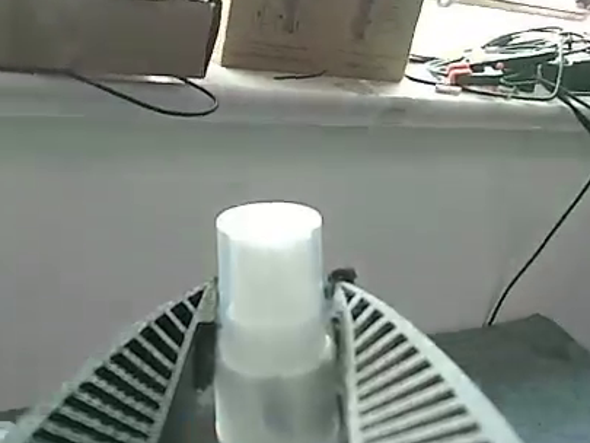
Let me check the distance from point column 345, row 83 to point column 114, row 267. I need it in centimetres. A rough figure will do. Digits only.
24
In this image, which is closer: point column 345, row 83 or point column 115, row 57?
point column 115, row 57
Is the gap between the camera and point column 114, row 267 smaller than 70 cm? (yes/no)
Yes
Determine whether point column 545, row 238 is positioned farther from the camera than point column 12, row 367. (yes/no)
Yes
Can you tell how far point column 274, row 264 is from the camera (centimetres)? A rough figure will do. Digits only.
12
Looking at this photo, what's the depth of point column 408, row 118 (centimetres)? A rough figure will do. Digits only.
56
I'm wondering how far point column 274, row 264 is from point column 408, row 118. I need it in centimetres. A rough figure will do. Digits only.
46
